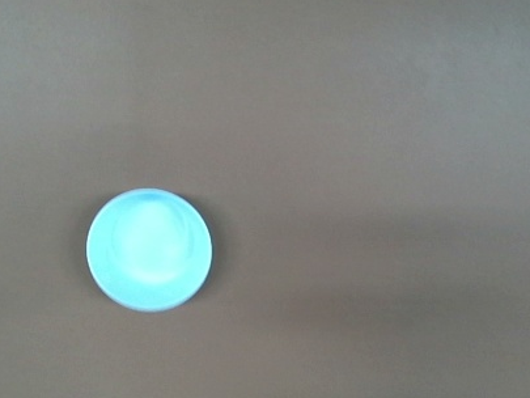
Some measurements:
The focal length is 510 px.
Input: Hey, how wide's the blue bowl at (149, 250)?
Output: 12.4 centimetres
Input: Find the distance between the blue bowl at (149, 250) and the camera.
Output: 52.7 centimetres
